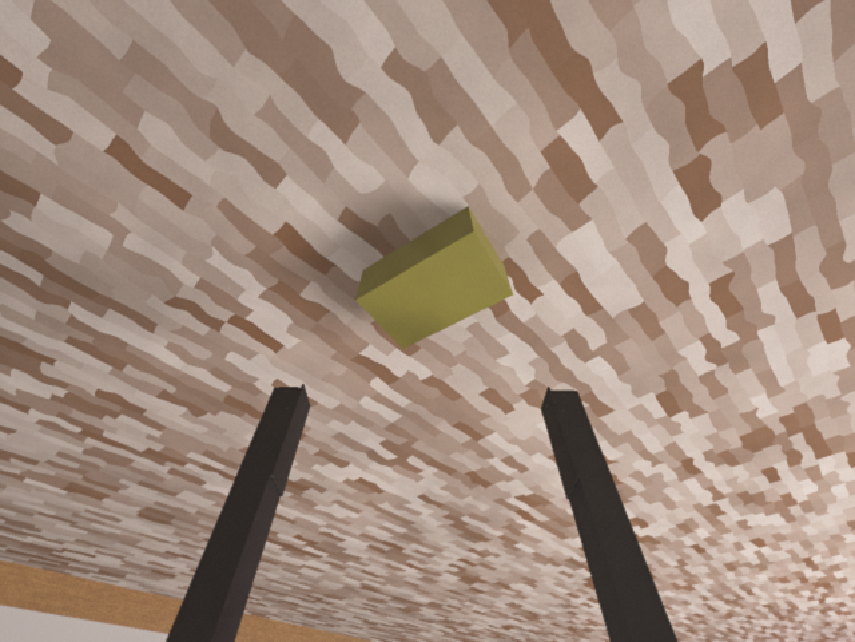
**Question:** Looking at the image, is the spot at pixel (231, 23) situated on the gripper's left or right?
**Answer:** left

**Question:** How far should you strafe to line up with the spot at pixel (152, 462)? A rough figure will do.
**Answer:** left by 19 cm

**Question:** Which way should I jog the tool to line it up with the spot at pixel (852, 74), left or right?
**Answer:** right

**Question:** depth from camera for the block
A rough figure will do.
**Answer:** 14 cm

**Question:** What's the approach-axis offset to the spot at pixel (231, 23) from the fingertips? A rough figure will do.
**Answer:** 5 cm

**Question:** Would the spot at pixel (152, 462) remain out ahead of the end effector after it moves 10 cm forward? True or false?
**Answer:** false

